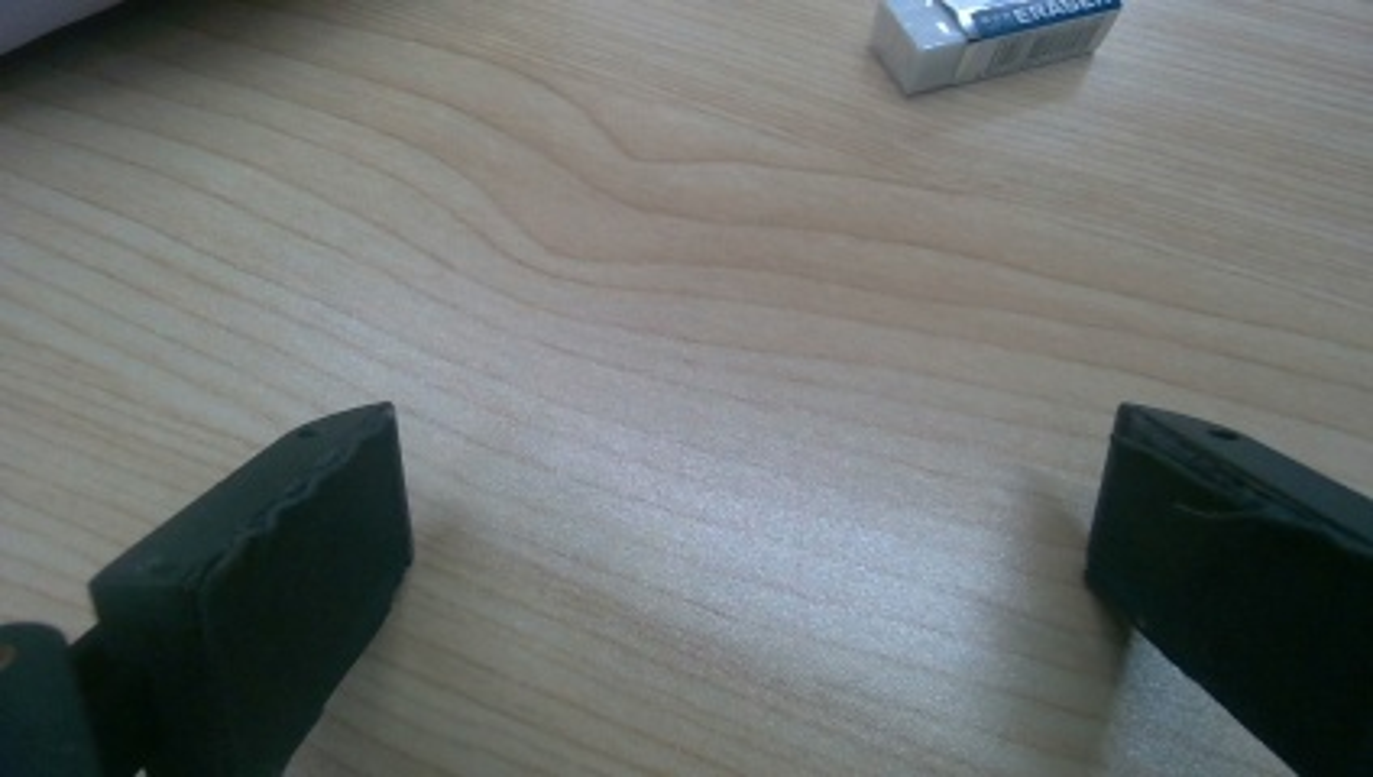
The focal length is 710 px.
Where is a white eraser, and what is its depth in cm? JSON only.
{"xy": [947, 40], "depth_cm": 12.8}
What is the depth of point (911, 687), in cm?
8.9
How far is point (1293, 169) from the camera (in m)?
0.127
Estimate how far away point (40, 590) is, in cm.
9.4
